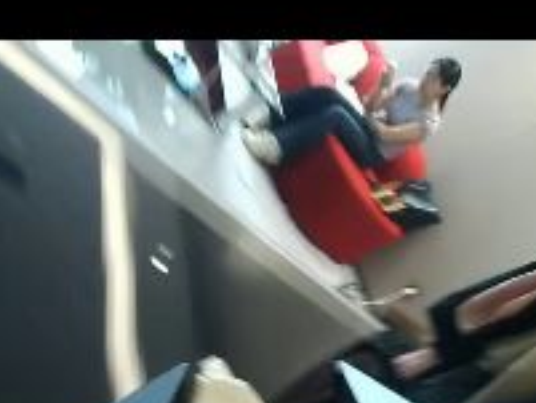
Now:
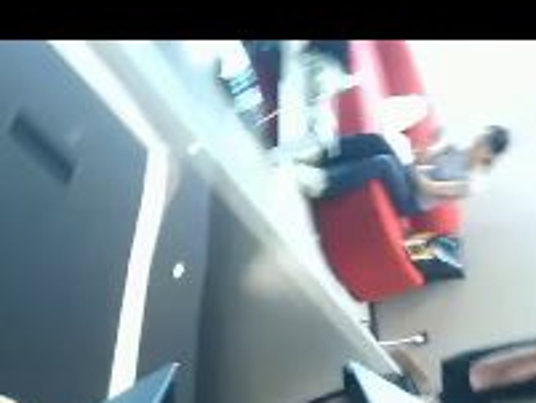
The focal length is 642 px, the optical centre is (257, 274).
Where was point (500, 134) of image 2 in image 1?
[451, 67]
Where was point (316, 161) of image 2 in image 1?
[266, 124]
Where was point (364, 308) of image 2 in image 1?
[347, 270]
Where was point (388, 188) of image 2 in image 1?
[346, 141]
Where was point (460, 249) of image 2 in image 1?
[431, 193]
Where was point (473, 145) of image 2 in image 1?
[425, 82]
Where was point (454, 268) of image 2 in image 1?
[429, 213]
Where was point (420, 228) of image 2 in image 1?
[387, 177]
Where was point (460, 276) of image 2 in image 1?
[436, 220]
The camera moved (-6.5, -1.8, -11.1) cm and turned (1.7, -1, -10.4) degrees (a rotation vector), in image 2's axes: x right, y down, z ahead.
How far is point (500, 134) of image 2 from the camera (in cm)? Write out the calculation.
In image 1: (451, 67)
Lens distortion: small
Without the rotation = (451, 67) rotated by (-1.7, 1, 10.4) degrees = (494, 126)
Parallax in y = 126 - 134 = -8 px, too small to triangulate
Depth ≈ 298.9 cm
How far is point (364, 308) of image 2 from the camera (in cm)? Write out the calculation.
In image 1: (347, 270)
Lens distortion: small
Without the rotation = (347, 270) rotated by (-1.7, 1, 10.4) degrees = (356, 306)
Parallax in x = 356 - 364 = -8 px, too small to triangulate
Depth ≈ 311.4 cm
